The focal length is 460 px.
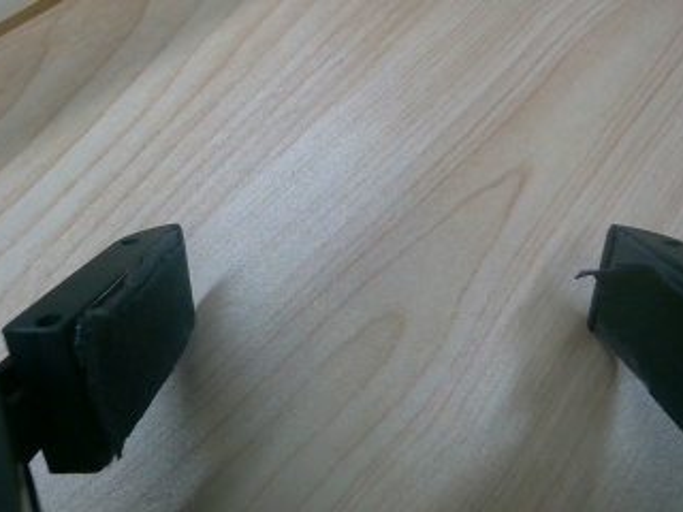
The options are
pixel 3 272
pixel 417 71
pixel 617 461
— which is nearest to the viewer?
pixel 617 461

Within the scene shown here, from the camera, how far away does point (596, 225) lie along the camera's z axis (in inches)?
4.19

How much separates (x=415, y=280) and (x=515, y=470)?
4.2cm

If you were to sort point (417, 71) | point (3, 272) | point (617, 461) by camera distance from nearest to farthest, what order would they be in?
point (617, 461), point (3, 272), point (417, 71)

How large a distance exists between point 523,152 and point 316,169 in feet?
0.172

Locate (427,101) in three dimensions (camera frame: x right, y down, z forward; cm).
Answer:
(2.3, -4.1, 12.3)

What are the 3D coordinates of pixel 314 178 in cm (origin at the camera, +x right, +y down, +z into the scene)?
(-0.6, -1.9, 11.4)

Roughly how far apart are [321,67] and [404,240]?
57 millimetres

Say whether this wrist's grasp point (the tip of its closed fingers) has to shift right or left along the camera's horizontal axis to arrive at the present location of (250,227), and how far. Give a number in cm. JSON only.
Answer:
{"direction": "left", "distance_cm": 3.5}

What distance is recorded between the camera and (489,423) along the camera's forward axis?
8.9 centimetres

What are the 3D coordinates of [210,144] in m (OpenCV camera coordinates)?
(-0.033, -0.028, 0.119)

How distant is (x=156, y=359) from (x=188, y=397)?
0.019 m

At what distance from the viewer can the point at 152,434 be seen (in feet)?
0.298

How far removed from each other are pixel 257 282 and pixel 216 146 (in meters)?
0.039

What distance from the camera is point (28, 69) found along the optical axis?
13.1 cm

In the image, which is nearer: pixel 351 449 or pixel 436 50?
pixel 351 449

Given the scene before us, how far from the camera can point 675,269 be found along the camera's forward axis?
0.224ft

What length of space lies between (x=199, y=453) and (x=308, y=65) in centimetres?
10.1

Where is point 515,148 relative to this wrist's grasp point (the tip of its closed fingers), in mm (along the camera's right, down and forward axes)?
(31, -29, 5)

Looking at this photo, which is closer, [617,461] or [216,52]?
[617,461]

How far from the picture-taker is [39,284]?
0.104m

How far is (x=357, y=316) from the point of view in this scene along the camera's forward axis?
9.9cm

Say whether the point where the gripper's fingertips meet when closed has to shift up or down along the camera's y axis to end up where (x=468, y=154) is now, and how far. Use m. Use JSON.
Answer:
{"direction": "up", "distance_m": 0.028}

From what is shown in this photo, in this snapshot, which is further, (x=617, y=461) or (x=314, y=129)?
(x=314, y=129)

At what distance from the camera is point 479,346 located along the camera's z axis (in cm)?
9.6

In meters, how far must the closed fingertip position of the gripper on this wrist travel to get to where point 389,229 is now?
0.009

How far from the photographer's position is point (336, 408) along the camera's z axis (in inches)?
3.61
